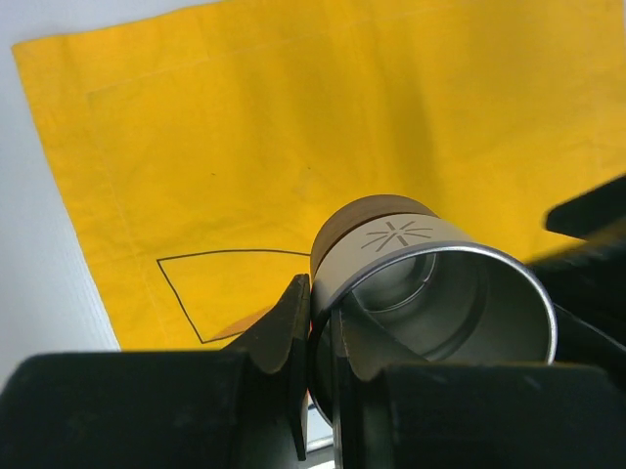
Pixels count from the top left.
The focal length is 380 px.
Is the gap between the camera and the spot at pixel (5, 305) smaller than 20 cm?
no
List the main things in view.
Metal cup, yellow cloth, black gripper fingers
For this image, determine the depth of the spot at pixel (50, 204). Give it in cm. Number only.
32.7
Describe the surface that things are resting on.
A yellow cloth is spread over a pale, whitish surface.
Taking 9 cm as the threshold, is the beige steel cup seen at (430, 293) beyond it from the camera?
yes
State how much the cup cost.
I can't tell the cup's price from the photo.
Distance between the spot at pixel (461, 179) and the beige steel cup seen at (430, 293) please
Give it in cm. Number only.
22.8
